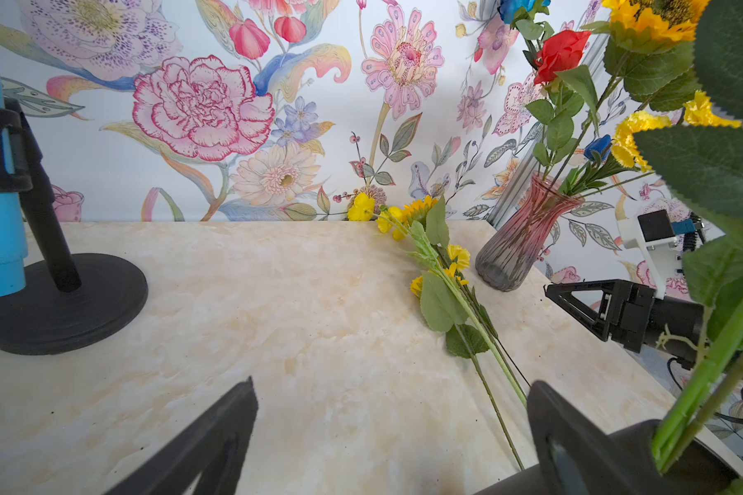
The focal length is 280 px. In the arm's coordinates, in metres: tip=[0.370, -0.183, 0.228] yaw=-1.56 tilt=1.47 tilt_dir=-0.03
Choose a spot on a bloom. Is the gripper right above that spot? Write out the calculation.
Bloom: pixel (199, 109)
Spot straight below the gripper: below the image
Offset right in the image ≈ -0.249 m
Offset up in the image ≈ 0.342 m
Image right, in the arm's axes = (cos(yaw), sin(yaw)) = (cos(-1.56), sin(-1.56)) = (0.011, -1.000)
Image up, in the arm's axes = (-sin(yaw), cos(yaw)) = (1.000, 0.011)
Move = offset right · image right + offset up · image up = -0.249 · (0.011, -1.000) + 0.342 · (1.000, 0.011) = (0.339, 0.253) m
Goal = tip + move = (0.370, -0.183) + (0.339, 0.253) = (0.709, 0.070) m
Length of the move = √(0.339² + 0.253²) = 0.423 m
Lined up (within 0.02 m)? 0.423 ≥ 0.02, so no
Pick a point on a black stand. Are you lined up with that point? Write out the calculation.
Black stand: pixel (84, 294)
Spot straight below the gripper: below the image
Offset right in the image ≈ -0.255 m
Offset up in the image ≈ 0.151 m
Image right, in the arm's axes = (cos(yaw), sin(yaw)) = (cos(-1.56), sin(-1.56)) = (0.011, -1.000)
Image up, in the arm's axes = (-sin(yaw), cos(yaw)) = (1.000, 0.011)
Move = offset right · image right + offset up · image up = -0.255 · (0.011, -1.000) + 0.151 · (1.000, 0.011) = (0.148, 0.257) m
Goal = tip + move = (0.370, -0.183) + (0.148, 0.257) = (0.518, 0.074) m
Length of the move = √(0.148² + 0.257²) = 0.297 m
Lined up (within 0.02 m)? 0.297 ≥ 0.02, so no
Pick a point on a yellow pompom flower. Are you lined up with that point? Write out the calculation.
Yellow pompom flower: pixel (700, 116)
Spot straight below the gripper: below the image
Offset right in the image ≈ 0.305 m
Offset up in the image ≈ 0.272 m
Image right, in the arm's axes = (cos(yaw), sin(yaw)) = (cos(-1.56), sin(-1.56)) = (0.011, -1.000)
Image up, in the arm's axes = (-sin(yaw), cos(yaw)) = (1.000, 0.011)
Move = offset right · image right + offset up · image up = 0.305 · (0.011, -1.000) + 0.272 · (1.000, 0.011) = (0.275, -0.302) m
Goal = tip + move = (0.370, -0.183) + (0.275, -0.302) = (0.645, -0.485) m
Length of the move = √(0.275² + (-0.302)²) = 0.408 m
Lined up (within 0.02 m)? 0.408 ≥ 0.02, so no
